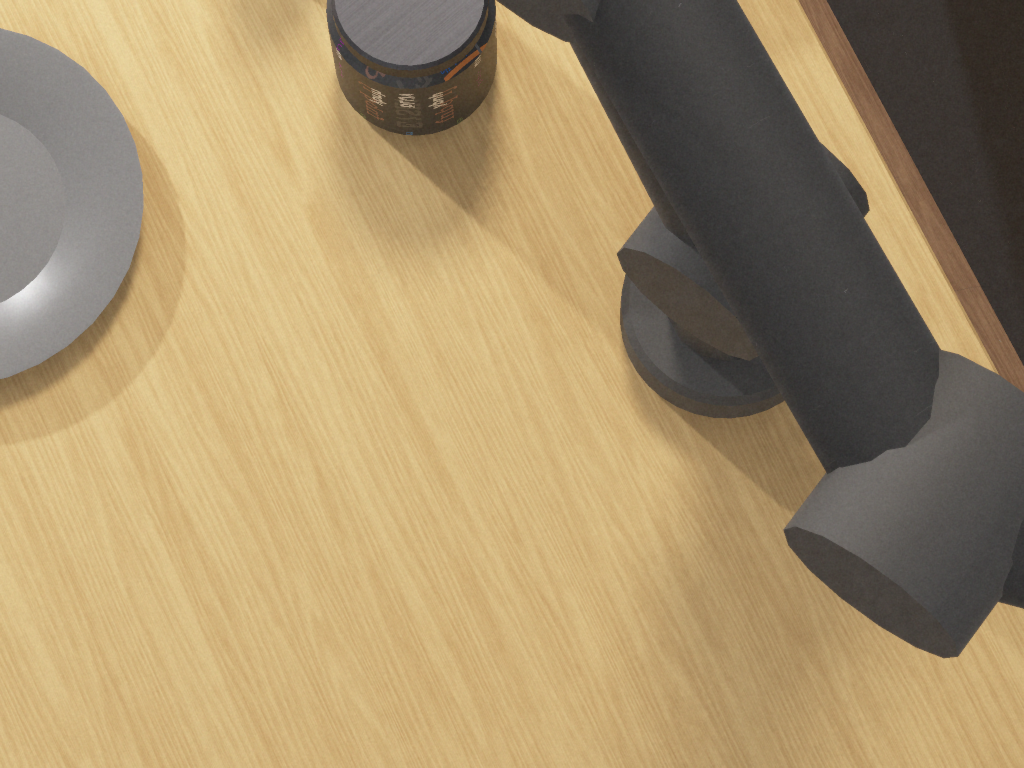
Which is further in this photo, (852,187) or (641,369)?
(641,369)

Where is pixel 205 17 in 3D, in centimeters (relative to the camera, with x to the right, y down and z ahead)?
(-16.9, -20.2, 169.2)

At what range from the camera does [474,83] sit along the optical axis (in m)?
1.63

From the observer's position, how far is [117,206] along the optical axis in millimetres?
1651

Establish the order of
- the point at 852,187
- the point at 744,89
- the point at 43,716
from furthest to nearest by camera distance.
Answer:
the point at 43,716, the point at 852,187, the point at 744,89

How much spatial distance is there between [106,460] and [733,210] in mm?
526

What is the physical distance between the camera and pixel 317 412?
163.6cm

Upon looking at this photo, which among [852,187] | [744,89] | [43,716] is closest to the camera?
[744,89]

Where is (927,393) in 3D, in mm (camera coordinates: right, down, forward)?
(164, 4, 1208)

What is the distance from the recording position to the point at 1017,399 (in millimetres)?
1201

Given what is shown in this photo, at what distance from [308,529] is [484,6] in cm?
29.0

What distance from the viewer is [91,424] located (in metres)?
1.64

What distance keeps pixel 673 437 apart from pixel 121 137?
1.114ft

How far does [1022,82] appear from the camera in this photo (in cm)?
217.2

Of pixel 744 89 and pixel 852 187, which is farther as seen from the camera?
pixel 852 187

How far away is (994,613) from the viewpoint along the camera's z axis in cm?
160.7

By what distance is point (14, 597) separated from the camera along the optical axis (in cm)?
161.2

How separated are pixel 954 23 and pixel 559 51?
65.6cm

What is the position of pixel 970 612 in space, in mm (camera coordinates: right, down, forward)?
(179, 89, 1200)

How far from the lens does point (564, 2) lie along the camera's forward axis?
1.23 metres

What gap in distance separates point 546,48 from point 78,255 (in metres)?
0.28

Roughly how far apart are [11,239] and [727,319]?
1.389ft
